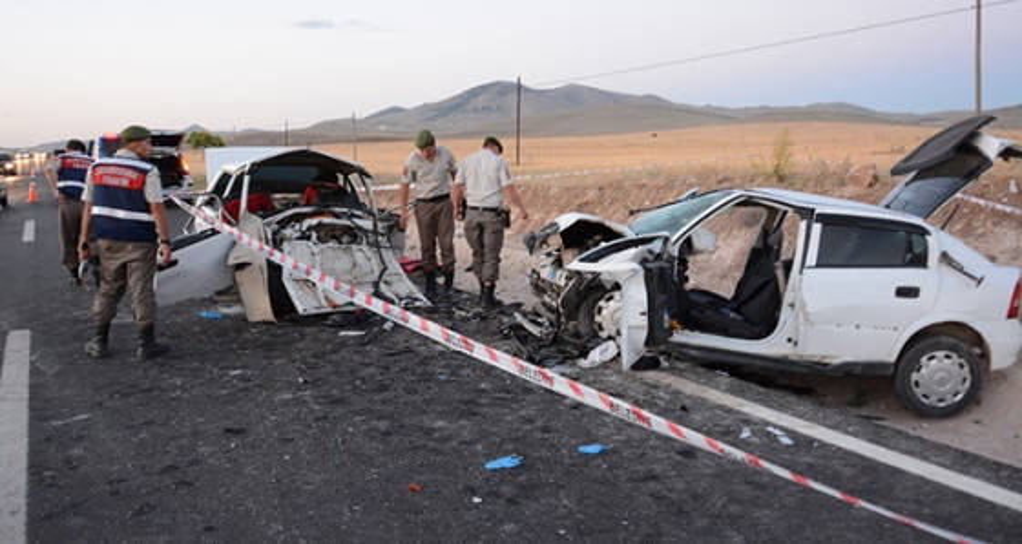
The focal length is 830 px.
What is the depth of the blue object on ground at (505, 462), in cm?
466.6
